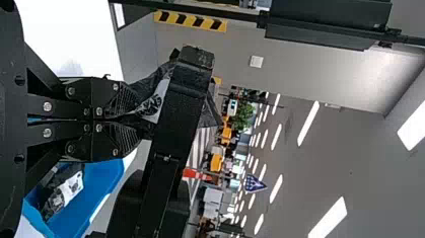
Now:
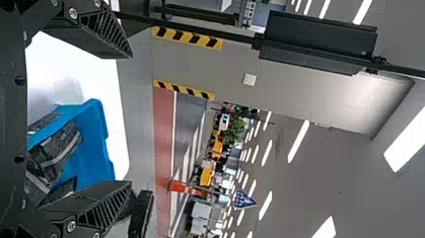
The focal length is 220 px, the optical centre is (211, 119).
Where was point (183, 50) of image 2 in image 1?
[186, 34]
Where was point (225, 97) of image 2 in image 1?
[233, 81]
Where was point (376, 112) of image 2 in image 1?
[390, 90]
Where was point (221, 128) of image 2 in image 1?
[230, 113]
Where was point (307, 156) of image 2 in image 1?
[318, 138]
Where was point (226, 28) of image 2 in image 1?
[230, 9]
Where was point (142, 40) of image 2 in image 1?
[145, 25]
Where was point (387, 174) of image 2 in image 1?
[401, 153]
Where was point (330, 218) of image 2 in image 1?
[341, 198]
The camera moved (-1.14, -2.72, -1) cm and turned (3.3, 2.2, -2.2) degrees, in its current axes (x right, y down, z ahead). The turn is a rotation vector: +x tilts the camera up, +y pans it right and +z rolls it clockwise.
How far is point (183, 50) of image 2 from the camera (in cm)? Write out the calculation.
In image 1: (186, 34)
Lens distortion: small
Without the rotation = (186, 34) rotated by (-3.3, -2.2, 2.2) degrees = (181, 47)
Parallax in y = 47 − 50 = -3 px, too small to triangulate
Depth by eye ≈ 243.6 cm
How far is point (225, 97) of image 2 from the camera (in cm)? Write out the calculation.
In image 1: (233, 81)
Lens distortion: small
Without the rotation = (233, 81) rotated by (-3.3, -2.2, 2.2) degrees = (226, 95)
Parallax in y = 95 − 97 = -2 px, too small to triangulate
Depth by eye ≈ 263.7 cm
